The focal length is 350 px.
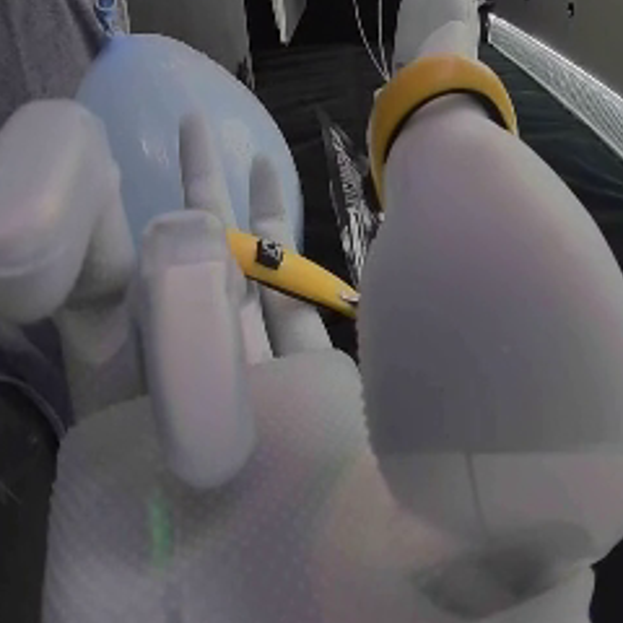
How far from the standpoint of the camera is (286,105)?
6.369ft

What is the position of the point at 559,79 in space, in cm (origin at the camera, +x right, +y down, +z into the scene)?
(150.7, -104.1, 153.9)

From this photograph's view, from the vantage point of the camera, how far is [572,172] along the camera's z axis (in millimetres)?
1203

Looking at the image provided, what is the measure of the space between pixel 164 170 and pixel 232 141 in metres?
0.041

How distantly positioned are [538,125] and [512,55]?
94.2 cm

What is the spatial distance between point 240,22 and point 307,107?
54.61 inches

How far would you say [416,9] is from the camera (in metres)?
0.324

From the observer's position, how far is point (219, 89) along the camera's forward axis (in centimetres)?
18.7

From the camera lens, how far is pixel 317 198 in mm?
1334

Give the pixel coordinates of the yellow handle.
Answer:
(437, 79)

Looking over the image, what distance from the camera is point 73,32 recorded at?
0.204m

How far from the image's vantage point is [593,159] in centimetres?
124.9

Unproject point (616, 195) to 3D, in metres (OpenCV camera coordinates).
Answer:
(1.305, -0.310, 1.097)

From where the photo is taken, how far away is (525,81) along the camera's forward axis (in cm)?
176.5

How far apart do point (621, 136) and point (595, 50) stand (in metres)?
0.432

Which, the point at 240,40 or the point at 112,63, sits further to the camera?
the point at 240,40
